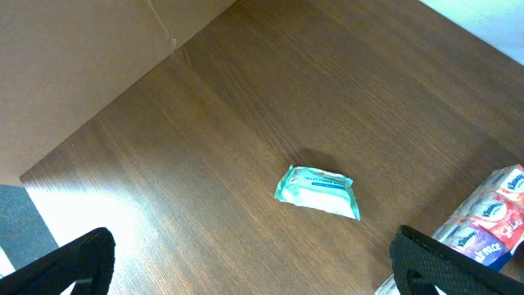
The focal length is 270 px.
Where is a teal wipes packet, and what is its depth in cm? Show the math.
Pixel: (315, 188)
Endpoints: (281, 181), (355, 198)
Apparent span = √((355 - 281)² + (198 - 181)²) = 76 px
Actual span ≈ 11.2 cm
Distance = focal length · actual span / apparent span = 270 · 11.2 / 76 = 39.8 cm
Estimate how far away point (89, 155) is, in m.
0.496
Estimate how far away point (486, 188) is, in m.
0.381
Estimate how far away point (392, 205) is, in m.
0.418
